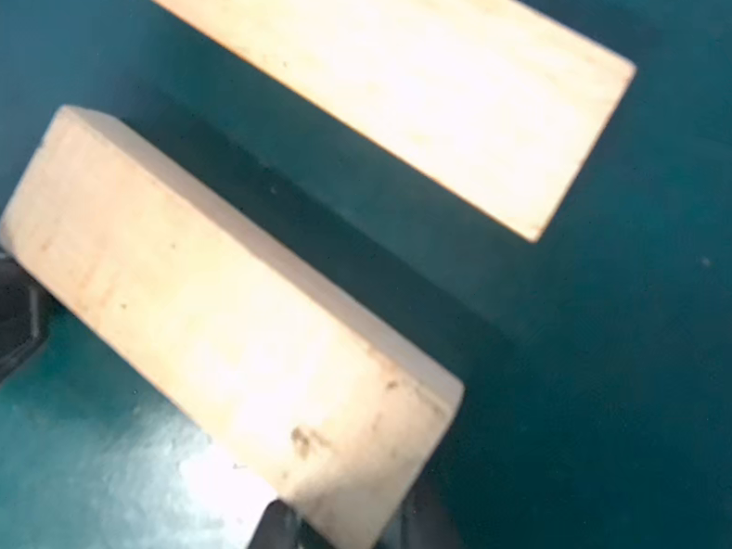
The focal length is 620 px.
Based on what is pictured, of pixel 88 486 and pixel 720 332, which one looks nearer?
pixel 720 332

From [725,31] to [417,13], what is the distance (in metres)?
0.04

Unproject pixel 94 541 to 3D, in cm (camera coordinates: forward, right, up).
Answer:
(12.0, -5.0, -4.4)

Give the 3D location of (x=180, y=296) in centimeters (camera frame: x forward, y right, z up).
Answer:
(9.3, -2.8, -0.2)

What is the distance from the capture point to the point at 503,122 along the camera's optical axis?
0.269 feet

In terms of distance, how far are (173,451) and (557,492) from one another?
0.210ft

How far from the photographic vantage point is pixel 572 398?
0.10 m

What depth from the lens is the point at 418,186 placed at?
100mm

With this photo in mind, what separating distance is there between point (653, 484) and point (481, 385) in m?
0.03

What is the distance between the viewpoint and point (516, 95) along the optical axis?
0.08m

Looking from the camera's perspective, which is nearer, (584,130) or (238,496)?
(584,130)

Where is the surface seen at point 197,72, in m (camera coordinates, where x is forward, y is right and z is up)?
(0.107, -0.030, 0.034)

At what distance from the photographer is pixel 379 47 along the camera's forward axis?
0.09 metres

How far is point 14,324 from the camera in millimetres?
102

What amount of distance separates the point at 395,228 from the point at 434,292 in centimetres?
1.1

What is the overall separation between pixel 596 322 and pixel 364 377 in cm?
3.6

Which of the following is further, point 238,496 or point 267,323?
point 238,496

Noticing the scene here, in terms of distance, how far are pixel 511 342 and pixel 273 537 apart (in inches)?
1.69

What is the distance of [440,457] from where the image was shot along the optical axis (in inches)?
4.07

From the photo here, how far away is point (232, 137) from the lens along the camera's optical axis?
4.19 inches

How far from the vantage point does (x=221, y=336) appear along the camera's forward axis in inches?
3.63
